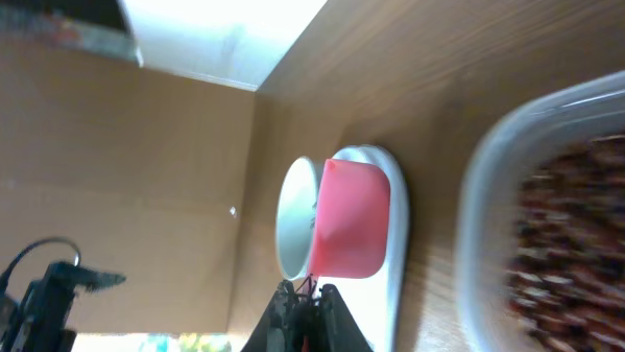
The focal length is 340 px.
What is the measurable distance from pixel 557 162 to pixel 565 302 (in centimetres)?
5.6

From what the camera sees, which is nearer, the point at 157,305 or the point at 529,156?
the point at 529,156

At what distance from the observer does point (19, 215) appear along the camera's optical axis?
946 millimetres

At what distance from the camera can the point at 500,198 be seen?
14.8 cm

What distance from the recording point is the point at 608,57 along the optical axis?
17.3 cm

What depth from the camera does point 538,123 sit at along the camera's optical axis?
128mm

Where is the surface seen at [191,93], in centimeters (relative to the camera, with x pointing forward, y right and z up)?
(110.1, -39.3, 26.8)

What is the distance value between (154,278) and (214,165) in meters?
0.393

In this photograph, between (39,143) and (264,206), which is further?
(39,143)

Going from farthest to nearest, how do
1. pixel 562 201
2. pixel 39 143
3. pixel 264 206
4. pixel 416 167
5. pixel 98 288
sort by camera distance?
1. pixel 39 143
2. pixel 264 206
3. pixel 98 288
4. pixel 416 167
5. pixel 562 201

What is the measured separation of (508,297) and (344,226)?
0.088 metres

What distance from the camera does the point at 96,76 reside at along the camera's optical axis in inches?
40.05

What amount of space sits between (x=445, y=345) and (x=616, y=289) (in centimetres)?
15.5

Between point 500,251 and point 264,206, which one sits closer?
point 500,251

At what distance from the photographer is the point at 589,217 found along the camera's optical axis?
127 mm

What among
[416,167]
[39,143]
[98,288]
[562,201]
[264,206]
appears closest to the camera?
[562,201]

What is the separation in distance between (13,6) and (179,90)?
0.492 meters

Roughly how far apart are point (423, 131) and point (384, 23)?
16.8 centimetres

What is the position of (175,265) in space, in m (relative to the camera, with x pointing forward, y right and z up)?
(1.064, -0.430, -0.282)

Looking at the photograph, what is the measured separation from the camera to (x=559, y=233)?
136 mm

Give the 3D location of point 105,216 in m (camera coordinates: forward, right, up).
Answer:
(1.009, -0.618, -0.122)

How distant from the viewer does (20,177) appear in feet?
3.115

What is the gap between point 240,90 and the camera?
1.150 metres
